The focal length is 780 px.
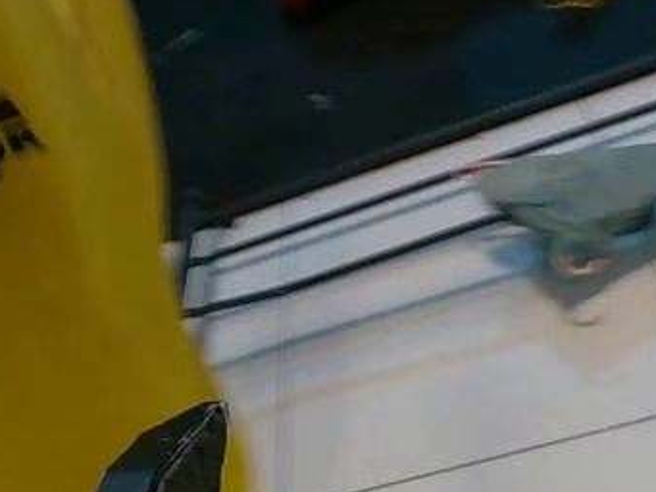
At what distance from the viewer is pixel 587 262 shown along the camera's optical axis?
3.023ft

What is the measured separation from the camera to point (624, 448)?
0.85m

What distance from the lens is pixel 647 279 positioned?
99.7 cm

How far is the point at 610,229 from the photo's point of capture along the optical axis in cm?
92.7

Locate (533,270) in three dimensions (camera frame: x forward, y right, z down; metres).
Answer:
(1.094, 0.292, 0.035)

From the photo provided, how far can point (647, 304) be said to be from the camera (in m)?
0.97

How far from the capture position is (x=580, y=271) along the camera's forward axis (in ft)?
3.03

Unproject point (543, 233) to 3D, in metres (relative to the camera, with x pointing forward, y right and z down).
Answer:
(0.968, 0.270, -0.015)

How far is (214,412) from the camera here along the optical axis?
11.0 centimetres

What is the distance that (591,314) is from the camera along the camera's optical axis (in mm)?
998

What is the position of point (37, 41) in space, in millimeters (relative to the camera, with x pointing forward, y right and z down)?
(293, -102, -72)

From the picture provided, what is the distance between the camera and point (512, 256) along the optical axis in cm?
113.4
